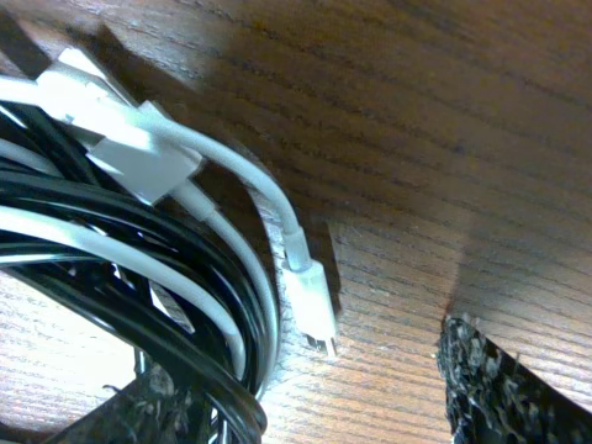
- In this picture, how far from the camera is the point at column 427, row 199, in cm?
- 7.9 cm
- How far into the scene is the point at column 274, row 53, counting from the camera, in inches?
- 2.6 in
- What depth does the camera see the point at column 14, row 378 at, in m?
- 0.103 m
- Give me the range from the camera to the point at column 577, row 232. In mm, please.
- 83 mm
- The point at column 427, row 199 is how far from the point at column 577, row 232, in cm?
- 3.5 cm
